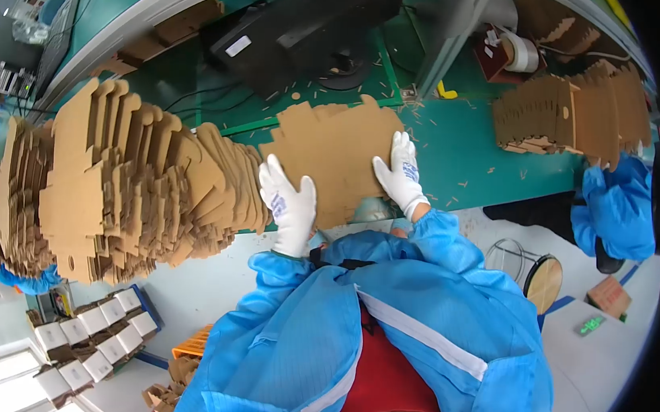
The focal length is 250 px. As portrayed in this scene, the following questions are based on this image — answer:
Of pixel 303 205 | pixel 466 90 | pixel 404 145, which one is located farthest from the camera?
pixel 466 90

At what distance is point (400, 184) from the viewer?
434mm

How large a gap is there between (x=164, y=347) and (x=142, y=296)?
0.53 m

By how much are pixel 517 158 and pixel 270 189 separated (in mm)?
701

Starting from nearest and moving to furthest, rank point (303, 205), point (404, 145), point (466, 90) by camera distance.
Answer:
point (303, 205) < point (404, 145) < point (466, 90)

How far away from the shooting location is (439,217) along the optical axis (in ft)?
1.29

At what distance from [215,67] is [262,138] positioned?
314 millimetres

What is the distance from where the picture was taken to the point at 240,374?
182 mm

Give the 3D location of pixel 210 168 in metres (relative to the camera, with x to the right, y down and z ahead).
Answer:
(-0.201, -0.064, 0.383)

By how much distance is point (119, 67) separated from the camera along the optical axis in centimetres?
59.6

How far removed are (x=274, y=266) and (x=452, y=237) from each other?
28.7 cm

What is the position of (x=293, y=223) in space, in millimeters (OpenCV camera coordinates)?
(-58, 28, 393)

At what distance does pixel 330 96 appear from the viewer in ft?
2.05

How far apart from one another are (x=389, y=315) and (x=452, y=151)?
53.8cm

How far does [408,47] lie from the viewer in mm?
596

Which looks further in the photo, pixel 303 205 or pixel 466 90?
pixel 466 90

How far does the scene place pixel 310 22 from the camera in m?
0.35

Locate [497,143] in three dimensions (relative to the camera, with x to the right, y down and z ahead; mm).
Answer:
(485, -169, 574)

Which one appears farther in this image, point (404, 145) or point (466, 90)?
point (466, 90)

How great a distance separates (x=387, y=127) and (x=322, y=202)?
21.8cm

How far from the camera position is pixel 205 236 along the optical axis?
0.48 meters

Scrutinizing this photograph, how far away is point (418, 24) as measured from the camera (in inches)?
23.36
